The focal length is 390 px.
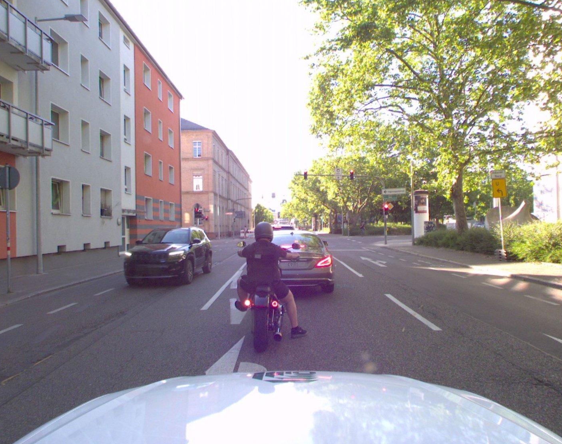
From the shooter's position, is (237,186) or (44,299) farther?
(237,186)

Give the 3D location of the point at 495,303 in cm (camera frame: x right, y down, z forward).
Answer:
(408, 155, 743)

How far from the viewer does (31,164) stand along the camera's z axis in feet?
43.0

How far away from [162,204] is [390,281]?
2034 cm

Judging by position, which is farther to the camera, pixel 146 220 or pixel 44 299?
pixel 146 220

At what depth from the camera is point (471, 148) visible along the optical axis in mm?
21915

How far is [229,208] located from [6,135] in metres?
50.6

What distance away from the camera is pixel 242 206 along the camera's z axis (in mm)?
75843

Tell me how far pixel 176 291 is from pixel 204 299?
57.8 inches

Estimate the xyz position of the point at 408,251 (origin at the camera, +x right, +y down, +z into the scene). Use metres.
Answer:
(7.08, 1.63, 21.60)

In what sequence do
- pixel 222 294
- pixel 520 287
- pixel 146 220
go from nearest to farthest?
pixel 222 294 < pixel 520 287 < pixel 146 220

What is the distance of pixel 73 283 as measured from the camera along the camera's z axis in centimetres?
1146

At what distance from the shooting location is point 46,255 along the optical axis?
14137 millimetres

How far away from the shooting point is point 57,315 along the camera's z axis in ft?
23.8

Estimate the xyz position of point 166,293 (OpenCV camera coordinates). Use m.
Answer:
(-2.76, 1.72, 9.32)

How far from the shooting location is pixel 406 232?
169 ft

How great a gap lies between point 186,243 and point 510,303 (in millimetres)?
8359

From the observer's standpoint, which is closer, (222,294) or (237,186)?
(222,294)

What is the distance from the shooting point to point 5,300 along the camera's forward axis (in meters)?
8.94

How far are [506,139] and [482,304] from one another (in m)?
16.9

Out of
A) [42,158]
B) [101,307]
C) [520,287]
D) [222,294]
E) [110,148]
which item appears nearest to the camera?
[101,307]

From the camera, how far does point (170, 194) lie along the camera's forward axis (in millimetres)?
28874

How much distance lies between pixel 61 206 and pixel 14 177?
6010 mm
